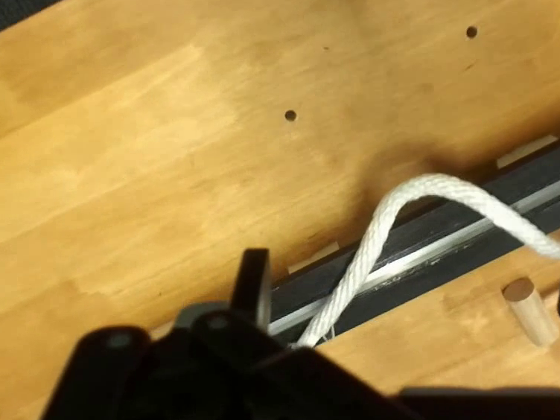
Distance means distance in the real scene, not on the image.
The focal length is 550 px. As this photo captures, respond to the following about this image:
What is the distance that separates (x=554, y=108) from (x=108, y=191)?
388 millimetres

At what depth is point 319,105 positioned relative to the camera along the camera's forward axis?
45.1 cm

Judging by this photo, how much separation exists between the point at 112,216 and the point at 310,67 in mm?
213

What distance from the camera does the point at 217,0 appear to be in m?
0.422

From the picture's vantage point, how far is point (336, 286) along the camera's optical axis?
0.448 meters

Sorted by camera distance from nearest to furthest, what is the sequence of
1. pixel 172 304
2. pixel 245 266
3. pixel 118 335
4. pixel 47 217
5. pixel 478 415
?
1. pixel 478 415
2. pixel 118 335
3. pixel 245 266
4. pixel 47 217
5. pixel 172 304

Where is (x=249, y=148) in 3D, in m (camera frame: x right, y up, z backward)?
(-0.026, 0.052, -0.463)

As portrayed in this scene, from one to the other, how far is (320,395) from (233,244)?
1.357 feet

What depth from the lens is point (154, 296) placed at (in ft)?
1.688

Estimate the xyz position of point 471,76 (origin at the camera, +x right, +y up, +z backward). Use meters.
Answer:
(0.159, 0.111, -0.444)

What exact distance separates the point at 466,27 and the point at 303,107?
14.6 centimetres

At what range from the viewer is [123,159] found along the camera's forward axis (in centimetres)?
46.6

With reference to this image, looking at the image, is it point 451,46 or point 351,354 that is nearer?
point 451,46

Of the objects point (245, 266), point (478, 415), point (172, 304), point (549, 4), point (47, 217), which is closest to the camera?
point (478, 415)

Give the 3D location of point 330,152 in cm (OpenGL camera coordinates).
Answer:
(4.3, 4.9, -46.5)

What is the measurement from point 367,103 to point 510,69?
122 mm

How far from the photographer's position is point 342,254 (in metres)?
0.442

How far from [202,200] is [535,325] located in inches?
12.82

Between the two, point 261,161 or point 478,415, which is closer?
point 478,415

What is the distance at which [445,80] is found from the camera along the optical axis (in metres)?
0.445

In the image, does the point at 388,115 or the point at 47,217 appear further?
the point at 47,217

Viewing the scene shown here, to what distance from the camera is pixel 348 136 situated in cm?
46.0

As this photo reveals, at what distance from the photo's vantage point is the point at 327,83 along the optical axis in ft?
1.458
